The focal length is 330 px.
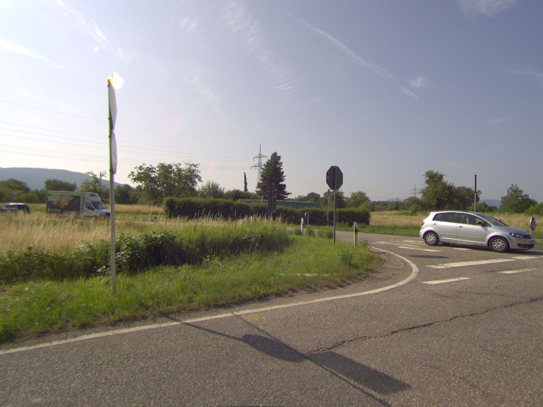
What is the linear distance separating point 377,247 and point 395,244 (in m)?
1.75

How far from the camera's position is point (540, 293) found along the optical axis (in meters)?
6.50

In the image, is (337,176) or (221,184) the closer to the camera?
(337,176)

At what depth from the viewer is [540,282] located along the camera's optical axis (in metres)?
7.53

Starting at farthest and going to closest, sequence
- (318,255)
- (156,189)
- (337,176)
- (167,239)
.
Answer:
(156,189) → (337,176) → (318,255) → (167,239)

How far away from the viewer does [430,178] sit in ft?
209

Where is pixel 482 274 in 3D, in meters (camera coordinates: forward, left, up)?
(8.31, -5.04, -1.63)

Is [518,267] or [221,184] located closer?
[518,267]

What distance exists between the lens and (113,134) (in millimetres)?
4918

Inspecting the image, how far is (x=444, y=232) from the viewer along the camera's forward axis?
49.7 ft

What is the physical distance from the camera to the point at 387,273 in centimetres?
804

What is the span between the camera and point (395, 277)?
750 cm

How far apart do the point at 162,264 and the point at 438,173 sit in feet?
213

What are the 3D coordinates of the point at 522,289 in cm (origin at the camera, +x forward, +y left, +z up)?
(683, -491, -162)

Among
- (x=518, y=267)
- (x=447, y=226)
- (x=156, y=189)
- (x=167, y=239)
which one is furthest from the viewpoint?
(x=156, y=189)

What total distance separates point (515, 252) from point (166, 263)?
13.1 meters

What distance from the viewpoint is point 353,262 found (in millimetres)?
8764

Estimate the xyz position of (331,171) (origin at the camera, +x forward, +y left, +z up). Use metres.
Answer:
(13.25, -2.31, 1.19)

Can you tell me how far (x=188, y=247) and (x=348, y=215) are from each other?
82.3 feet

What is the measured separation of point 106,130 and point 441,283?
685cm

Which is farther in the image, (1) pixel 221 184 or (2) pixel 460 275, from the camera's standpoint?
(1) pixel 221 184

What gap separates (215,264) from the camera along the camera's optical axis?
7.19 metres

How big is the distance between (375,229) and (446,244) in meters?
6.01
